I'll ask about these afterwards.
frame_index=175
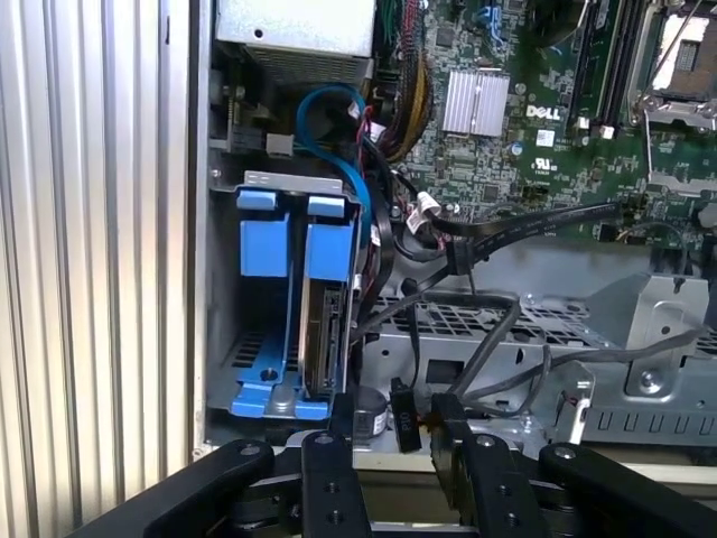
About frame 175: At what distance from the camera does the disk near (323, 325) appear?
22.3 cm
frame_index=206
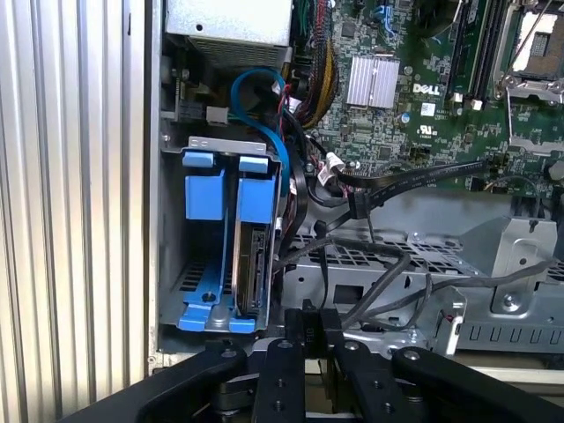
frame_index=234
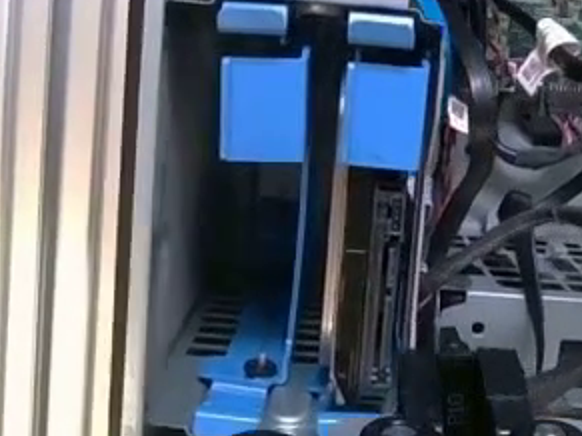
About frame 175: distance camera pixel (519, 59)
31.6 cm
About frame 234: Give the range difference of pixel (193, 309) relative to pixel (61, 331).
-9.2 cm
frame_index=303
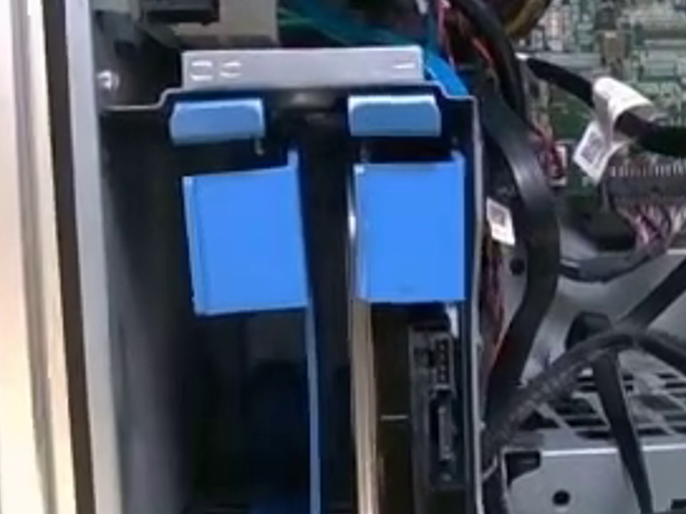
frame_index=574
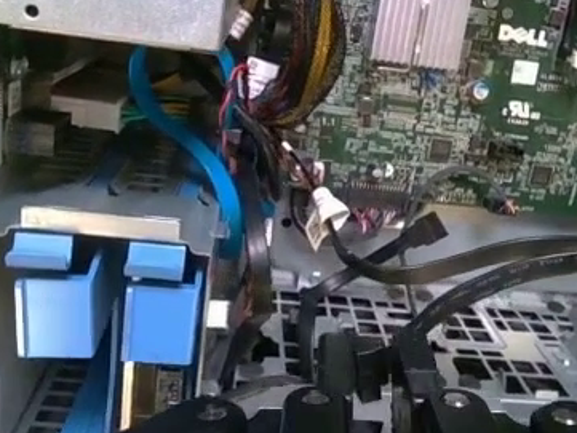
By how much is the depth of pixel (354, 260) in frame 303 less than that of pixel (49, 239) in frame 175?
16.1 cm
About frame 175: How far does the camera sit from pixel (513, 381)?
27.8 cm
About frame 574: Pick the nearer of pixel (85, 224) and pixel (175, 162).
pixel (85, 224)
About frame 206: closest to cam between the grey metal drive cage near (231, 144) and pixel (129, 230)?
the grey metal drive cage near (231, 144)
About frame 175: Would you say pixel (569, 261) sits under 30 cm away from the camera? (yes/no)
no
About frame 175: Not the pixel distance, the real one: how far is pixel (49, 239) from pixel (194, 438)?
24.0 cm
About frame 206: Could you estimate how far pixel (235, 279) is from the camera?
22.6 cm
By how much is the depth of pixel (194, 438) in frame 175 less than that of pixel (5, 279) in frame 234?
16.0 cm
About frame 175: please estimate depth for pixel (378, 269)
25.3 cm
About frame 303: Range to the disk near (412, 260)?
18.7 cm
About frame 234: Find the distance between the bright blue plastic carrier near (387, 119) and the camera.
19.6 cm
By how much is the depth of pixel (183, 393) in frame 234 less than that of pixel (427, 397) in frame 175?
5.2 cm
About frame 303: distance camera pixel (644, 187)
31.6 cm
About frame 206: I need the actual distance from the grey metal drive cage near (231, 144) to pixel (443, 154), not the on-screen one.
23.8 cm
